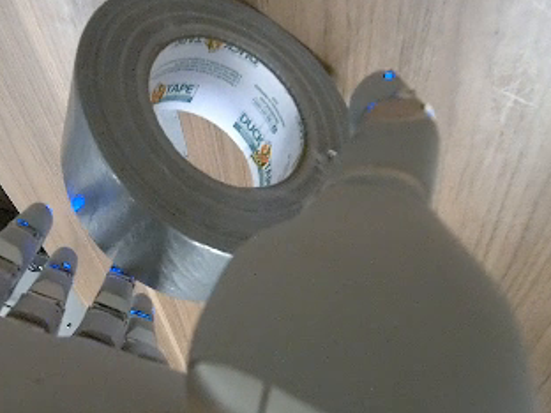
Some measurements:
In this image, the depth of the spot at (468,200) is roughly 27.0cm.
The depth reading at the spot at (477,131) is 24.0cm.
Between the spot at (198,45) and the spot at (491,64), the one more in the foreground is the spot at (198,45).
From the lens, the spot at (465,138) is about 24.4cm away.
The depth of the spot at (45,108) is 33.0cm.
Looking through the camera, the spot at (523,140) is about 23.7cm away.
